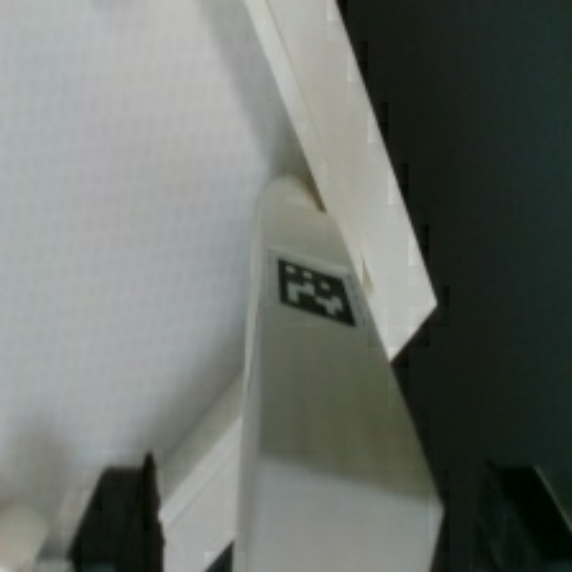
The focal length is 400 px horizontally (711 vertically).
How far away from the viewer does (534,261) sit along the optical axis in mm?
209

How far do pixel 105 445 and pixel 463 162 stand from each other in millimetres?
194

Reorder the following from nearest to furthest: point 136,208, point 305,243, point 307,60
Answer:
point 305,243 < point 307,60 < point 136,208

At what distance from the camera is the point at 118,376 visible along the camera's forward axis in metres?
0.198

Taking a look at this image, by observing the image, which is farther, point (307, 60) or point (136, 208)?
point (136, 208)

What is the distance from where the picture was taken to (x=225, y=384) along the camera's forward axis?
20.4 cm

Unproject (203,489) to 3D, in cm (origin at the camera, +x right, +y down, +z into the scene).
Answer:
(-3.9, 5.2, 18.0)

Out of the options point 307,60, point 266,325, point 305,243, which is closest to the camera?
point 266,325

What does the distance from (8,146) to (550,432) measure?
11.23 inches

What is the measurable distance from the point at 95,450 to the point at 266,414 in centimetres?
16.9

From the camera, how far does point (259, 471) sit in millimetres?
62

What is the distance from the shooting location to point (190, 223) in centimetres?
18.8

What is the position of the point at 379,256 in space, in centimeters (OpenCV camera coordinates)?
(3.8, -0.6, 17.2)

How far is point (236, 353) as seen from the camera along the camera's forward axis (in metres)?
0.202

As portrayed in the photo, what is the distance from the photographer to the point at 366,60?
7.18 inches

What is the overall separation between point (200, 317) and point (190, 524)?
0.054 metres

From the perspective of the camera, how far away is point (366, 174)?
0.165m

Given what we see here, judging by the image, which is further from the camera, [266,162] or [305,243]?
[266,162]

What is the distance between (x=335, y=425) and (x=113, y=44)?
5.80 inches

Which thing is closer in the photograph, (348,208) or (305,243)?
(305,243)

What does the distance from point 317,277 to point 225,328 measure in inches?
3.63

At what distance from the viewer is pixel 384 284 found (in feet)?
0.573

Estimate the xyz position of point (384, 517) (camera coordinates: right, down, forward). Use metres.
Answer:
(0.015, 0.021, 0.064)
